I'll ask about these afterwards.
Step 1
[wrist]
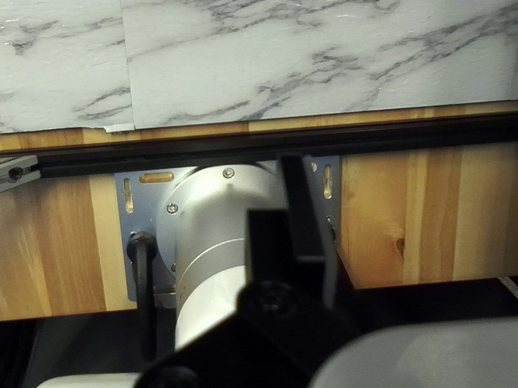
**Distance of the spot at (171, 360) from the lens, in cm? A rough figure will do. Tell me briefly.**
Roughly 10 cm from the viewpoint.

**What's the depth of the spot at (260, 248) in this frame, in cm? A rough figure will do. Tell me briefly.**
The spot at (260, 248) sits about 13 cm away.

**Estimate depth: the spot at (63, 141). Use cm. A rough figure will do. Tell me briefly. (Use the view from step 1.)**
The camera is 52 cm from the spot at (63, 141).

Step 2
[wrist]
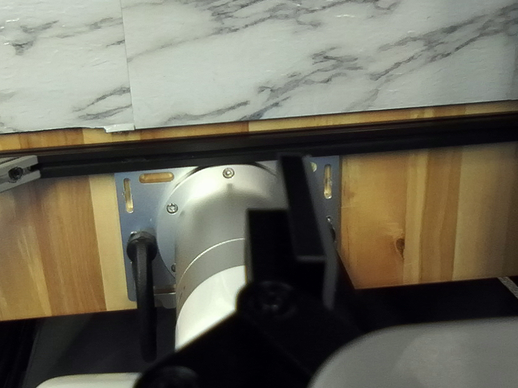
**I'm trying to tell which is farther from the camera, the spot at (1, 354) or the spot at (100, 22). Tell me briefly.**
The spot at (1, 354).

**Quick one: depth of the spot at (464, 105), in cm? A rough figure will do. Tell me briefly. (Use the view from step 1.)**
I'd estimate 56 cm.

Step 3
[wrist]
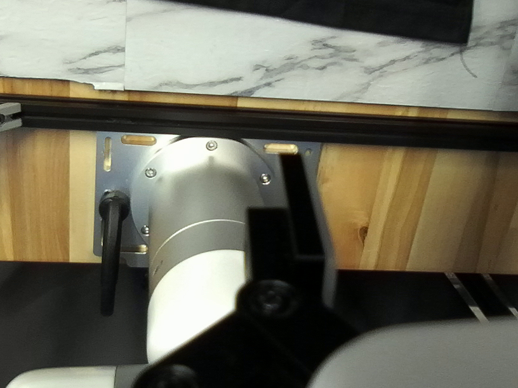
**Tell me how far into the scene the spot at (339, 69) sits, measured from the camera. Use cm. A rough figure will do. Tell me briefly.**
Estimated at 53 cm.

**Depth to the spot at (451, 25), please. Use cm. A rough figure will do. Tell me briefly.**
52 cm or so.

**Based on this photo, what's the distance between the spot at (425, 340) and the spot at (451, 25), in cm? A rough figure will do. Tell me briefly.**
roughly 48 cm

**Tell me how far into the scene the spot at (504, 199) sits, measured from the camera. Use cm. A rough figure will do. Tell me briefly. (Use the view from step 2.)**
Roughly 60 cm.

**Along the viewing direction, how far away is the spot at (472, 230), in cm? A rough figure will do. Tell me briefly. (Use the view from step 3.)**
About 64 cm.

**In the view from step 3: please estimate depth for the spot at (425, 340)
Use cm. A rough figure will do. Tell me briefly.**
8 cm.

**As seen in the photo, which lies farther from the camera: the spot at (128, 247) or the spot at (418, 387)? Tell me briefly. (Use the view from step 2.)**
The spot at (128, 247).

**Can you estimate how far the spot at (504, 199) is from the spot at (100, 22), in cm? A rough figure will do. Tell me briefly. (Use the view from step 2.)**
They're about 37 cm apart.

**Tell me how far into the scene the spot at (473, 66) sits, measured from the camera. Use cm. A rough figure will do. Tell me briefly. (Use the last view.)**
I'd estimate 55 cm.

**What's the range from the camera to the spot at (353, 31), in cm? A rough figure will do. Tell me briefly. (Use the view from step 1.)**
52 cm or so.

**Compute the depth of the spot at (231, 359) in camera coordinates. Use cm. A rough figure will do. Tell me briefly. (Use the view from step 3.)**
I'd estimate 10 cm.

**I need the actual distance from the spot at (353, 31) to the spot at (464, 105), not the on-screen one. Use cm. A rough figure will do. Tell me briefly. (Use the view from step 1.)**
Estimated: 11 cm.

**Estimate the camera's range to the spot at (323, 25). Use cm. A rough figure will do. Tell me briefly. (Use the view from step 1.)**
51 cm.

